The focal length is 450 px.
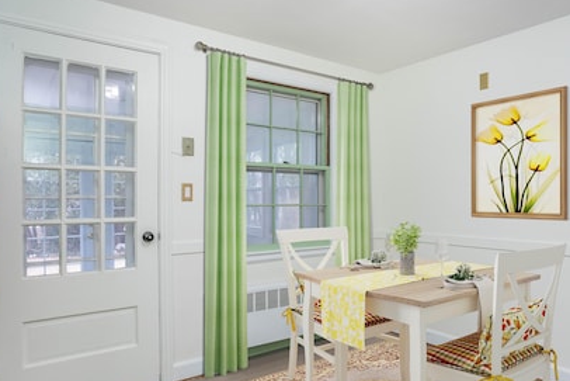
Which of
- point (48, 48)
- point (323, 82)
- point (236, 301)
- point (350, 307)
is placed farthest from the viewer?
point (323, 82)

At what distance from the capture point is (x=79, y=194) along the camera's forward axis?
283cm

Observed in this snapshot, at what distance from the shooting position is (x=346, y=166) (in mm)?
3903

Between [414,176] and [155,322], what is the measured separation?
7.68 feet

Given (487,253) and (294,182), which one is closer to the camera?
(487,253)

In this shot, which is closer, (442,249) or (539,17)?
(442,249)

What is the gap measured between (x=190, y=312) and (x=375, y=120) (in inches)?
92.9

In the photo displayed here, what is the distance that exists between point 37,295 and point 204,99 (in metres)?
1.58

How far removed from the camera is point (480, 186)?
3262 mm

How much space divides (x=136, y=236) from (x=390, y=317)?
176 cm

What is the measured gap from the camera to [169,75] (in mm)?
3102

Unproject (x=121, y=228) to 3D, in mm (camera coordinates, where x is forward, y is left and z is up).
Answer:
(2963, 1013, -242)

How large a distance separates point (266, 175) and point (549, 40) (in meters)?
2.30

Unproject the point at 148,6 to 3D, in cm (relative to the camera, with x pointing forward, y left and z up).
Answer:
(293, 83, 114)

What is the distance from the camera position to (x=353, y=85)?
395 cm

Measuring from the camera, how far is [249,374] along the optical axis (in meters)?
3.15

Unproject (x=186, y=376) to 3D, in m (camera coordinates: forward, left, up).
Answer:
(3.11, 0.66, -1.26)

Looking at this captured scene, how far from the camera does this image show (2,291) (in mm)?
2594

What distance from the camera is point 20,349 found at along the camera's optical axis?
2.64 m

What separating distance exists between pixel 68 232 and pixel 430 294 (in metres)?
2.11

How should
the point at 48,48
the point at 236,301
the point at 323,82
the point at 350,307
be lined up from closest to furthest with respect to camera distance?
the point at 350,307, the point at 48,48, the point at 236,301, the point at 323,82

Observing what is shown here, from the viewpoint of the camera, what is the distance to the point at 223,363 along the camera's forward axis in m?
3.16

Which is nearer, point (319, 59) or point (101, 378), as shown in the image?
point (101, 378)
